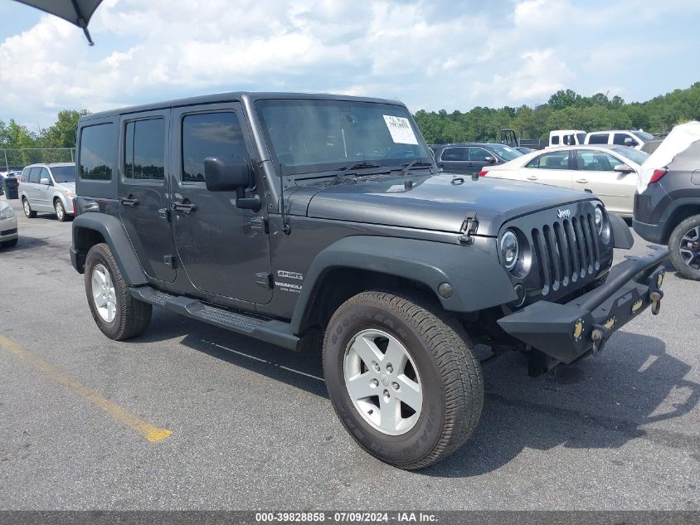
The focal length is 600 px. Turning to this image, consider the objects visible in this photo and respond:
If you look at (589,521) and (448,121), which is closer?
(589,521)

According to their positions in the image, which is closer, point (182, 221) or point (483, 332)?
point (483, 332)

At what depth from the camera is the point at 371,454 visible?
3.28 metres

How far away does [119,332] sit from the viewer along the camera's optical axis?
545 centimetres

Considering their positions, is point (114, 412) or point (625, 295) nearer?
point (625, 295)

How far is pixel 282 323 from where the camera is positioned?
3875mm

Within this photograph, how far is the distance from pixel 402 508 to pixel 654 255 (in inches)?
85.4

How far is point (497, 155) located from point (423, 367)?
46.8 ft

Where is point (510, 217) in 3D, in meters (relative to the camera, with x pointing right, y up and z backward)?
(0.81, 0.23, -3.01)

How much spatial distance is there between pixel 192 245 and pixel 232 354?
3.77 feet

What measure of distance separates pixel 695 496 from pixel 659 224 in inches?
192

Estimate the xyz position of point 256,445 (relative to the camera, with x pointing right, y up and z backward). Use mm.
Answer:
(-551, -1082, -3520)

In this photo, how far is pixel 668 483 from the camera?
9.68 ft

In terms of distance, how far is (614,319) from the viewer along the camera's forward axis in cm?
311

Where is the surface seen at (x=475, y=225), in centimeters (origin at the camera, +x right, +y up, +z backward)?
(62, 18, -292)

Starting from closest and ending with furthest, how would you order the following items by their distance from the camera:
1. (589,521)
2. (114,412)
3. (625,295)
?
(589,521) < (625,295) < (114,412)

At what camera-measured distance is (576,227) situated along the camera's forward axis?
3.53 m

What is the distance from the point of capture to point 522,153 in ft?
58.5

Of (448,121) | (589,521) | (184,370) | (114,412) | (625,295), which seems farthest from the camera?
(448,121)

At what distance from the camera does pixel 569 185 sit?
439 inches

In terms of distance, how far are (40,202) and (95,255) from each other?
44.0 feet

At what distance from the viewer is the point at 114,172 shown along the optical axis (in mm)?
5259

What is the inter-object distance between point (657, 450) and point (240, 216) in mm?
2837
